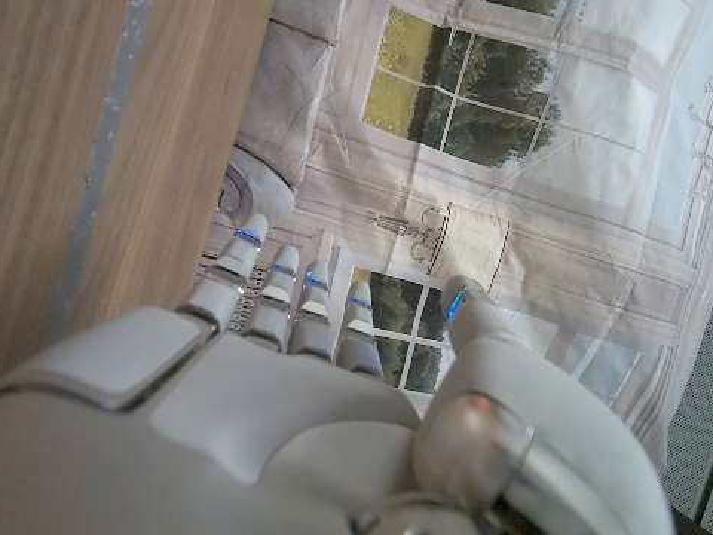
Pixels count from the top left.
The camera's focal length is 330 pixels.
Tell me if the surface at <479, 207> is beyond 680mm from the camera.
No.

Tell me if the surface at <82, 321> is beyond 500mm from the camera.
No.

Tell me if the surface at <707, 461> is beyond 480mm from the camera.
Yes.

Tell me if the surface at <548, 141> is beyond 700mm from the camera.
No.

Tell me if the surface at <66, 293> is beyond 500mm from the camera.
No.

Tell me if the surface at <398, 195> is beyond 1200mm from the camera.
No.

